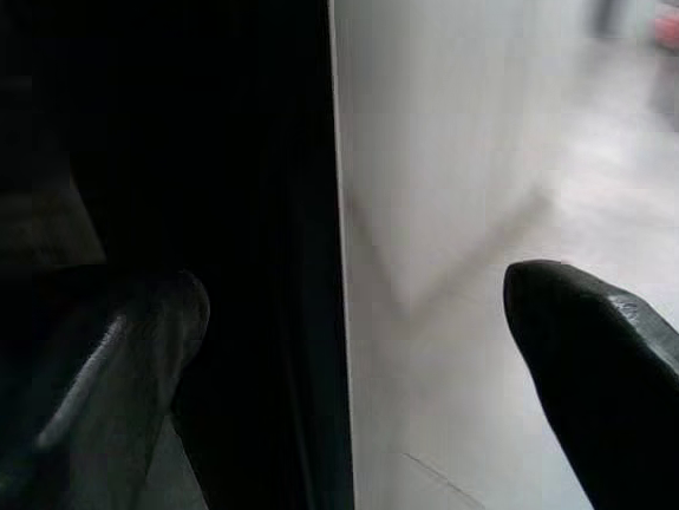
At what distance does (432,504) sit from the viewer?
2.684ft

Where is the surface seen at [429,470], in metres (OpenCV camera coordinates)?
(0.158, 0.379, 0.855)

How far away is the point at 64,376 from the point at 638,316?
0.259ft

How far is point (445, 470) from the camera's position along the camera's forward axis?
0.85 metres

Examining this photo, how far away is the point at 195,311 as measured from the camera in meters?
0.10

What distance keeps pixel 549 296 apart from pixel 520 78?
94.0 centimetres

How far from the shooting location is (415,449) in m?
0.88

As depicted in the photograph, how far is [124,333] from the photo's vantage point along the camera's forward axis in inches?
2.73

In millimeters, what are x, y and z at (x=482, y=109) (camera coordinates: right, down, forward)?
(251, -256, 834)

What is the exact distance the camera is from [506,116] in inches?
36.31

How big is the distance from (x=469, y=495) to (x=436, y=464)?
0.07 meters

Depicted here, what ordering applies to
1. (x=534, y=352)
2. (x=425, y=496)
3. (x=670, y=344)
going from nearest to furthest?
1. (x=670, y=344)
2. (x=534, y=352)
3. (x=425, y=496)

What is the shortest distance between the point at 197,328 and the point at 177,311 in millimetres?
11

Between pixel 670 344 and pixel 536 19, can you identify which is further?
pixel 536 19

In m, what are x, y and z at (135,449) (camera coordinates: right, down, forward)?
(-0.031, 0.030, 0.074)

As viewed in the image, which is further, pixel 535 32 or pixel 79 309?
pixel 535 32

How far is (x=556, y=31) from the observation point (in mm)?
931

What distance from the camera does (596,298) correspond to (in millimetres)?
75

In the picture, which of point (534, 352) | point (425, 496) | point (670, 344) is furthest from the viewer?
point (425, 496)

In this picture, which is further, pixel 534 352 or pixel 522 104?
pixel 522 104

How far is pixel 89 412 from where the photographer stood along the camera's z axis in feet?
0.20

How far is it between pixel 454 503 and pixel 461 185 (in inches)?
21.65
